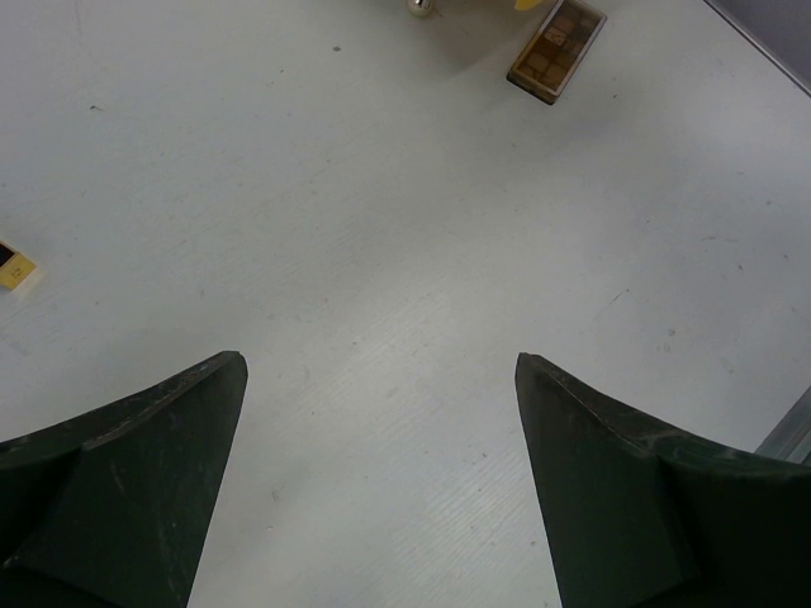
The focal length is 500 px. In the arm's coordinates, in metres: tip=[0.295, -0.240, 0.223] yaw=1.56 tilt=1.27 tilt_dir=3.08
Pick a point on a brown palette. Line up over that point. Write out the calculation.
Brown palette: pixel (545, 66)
Spot straight below the gripper: (340, 443)
Offset right in the picture ≈ 0.174 m
Offset up in the picture ≈ 0.345 m
Picture right, in the arm's axes = (cos(yaw), sin(yaw)) = (cos(1.56), sin(1.56)) = (0.011, 1.000)
Picture up, in the arm's axes = (-sin(yaw), cos(yaw)) = (-1.000, 0.011)
Move = offset right · picture right + offset up · picture up = 0.174 · (0.011, 1.000) + 0.345 · (-1.000, 0.011) = (-0.343, 0.178) m
Goal = tip + move = (0.295, -0.240) + (-0.343, 0.178) = (-0.048, -0.062) m
Distance to move = √((-0.343)² + 0.178²) = 0.386 m
Lined up before moving (within 0.02 m)? 0.386 ≥ 0.02, so no
